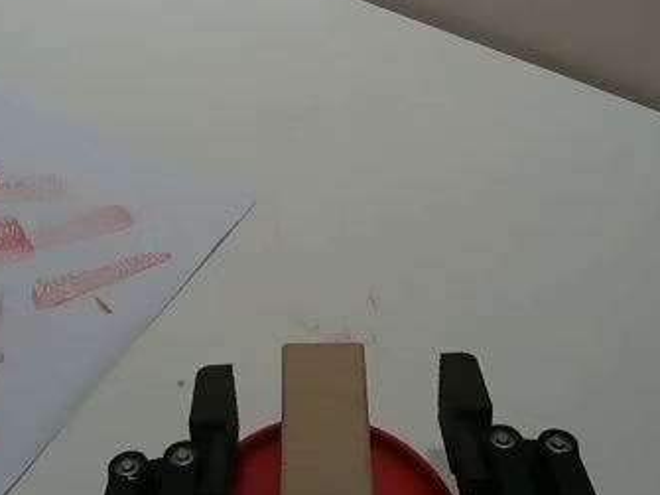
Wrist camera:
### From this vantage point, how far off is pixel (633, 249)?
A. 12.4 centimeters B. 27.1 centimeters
B

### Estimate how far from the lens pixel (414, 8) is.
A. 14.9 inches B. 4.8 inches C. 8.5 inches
A

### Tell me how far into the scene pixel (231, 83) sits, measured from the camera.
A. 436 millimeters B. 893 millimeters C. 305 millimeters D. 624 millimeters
C

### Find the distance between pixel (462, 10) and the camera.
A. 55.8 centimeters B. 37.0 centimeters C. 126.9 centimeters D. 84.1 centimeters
B

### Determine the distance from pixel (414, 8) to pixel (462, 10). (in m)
0.024 meters.

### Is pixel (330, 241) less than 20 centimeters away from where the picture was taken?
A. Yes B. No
B

